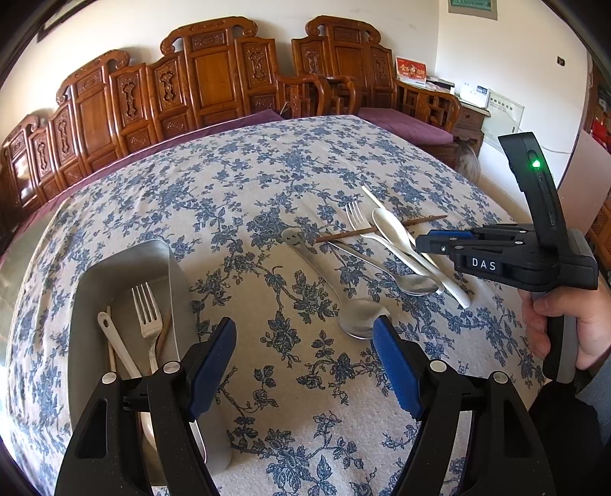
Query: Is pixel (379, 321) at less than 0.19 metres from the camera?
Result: yes
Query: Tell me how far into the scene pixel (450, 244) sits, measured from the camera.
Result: 0.168 metres
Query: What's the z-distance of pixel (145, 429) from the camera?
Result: 0.118 metres
